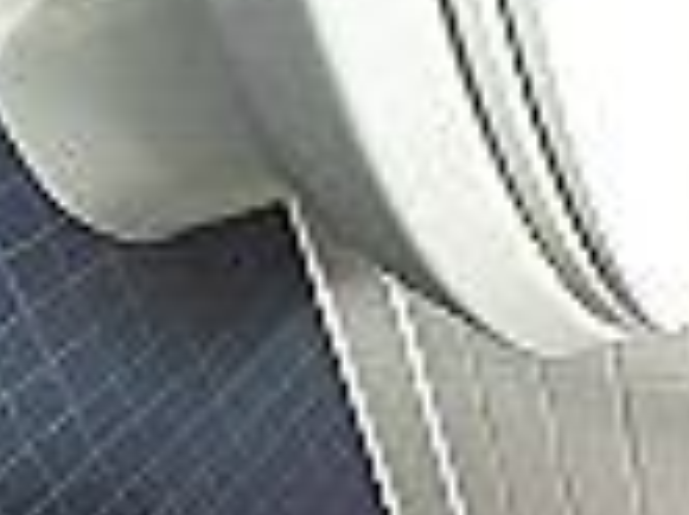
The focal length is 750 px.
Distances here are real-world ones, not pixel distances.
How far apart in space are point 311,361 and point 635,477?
0.38 metres

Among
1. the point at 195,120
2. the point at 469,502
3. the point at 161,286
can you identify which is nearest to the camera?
the point at 195,120

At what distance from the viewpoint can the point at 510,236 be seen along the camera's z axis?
1.228ft

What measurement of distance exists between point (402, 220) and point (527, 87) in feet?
0.28

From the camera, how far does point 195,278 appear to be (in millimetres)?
769

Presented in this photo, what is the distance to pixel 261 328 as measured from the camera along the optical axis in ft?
2.78

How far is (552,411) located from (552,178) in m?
0.56

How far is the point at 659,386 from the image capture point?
77.4 cm

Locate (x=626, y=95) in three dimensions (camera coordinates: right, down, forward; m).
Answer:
(0.133, -0.077, 0.378)

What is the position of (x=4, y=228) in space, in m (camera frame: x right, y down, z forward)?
(-0.285, -0.025, 0.595)

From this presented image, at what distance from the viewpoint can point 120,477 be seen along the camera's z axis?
2.222ft

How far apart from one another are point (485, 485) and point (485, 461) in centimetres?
4.0

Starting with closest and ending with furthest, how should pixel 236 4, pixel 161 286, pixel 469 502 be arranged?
1. pixel 236 4
2. pixel 161 286
3. pixel 469 502

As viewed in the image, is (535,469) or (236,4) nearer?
(236,4)

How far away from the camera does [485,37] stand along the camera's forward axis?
30.5 centimetres

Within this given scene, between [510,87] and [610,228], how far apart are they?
0.09 metres

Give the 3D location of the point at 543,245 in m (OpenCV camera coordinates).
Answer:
(0.096, -0.006, 0.380)

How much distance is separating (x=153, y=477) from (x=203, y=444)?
72 mm

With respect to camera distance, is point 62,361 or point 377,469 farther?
point 377,469

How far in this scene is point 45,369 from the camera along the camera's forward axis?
0.62 meters

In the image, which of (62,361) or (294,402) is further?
(294,402)

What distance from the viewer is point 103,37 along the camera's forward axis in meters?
0.52

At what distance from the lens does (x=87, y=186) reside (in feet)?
1.98
